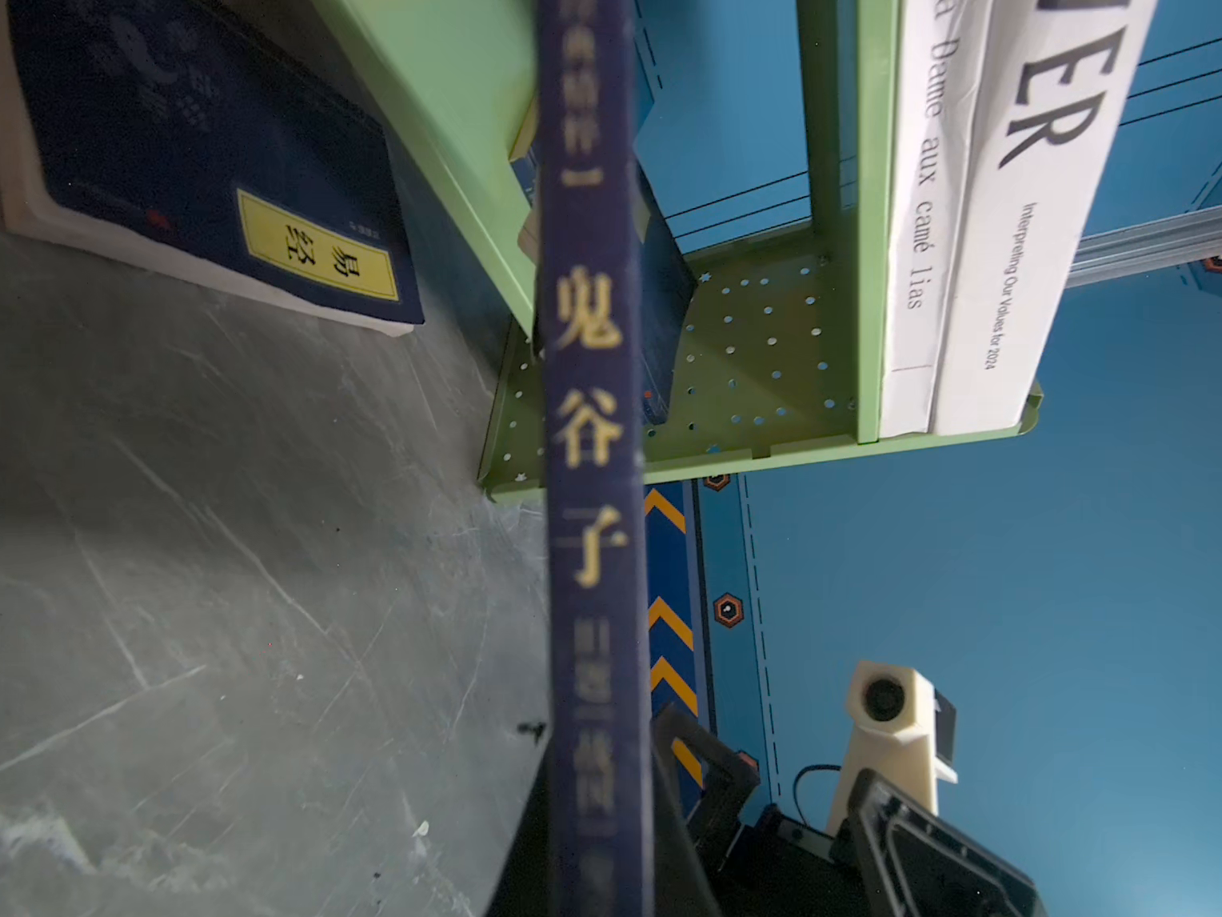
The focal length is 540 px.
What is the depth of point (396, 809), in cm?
29.9
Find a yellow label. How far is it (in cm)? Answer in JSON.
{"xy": [317, 254], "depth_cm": 28.6}
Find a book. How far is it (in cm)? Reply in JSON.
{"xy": [184, 157], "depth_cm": 22.5}
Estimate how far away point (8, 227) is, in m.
0.178
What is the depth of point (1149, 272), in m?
0.728
